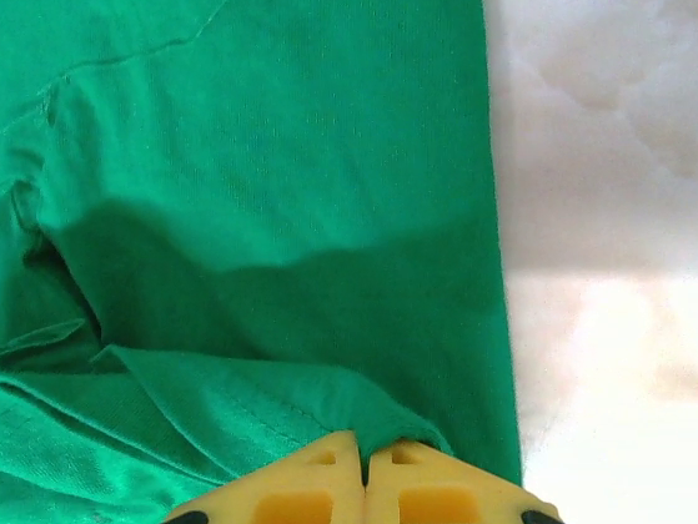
nearer of pixel (103, 523) and pixel (451, 316) - pixel (451, 316)
est. distance pixel (561, 20) to pixel (195, 503) - 120 mm
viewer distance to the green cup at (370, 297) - can't see any green cup
green t-shirt pixel - (259, 180)
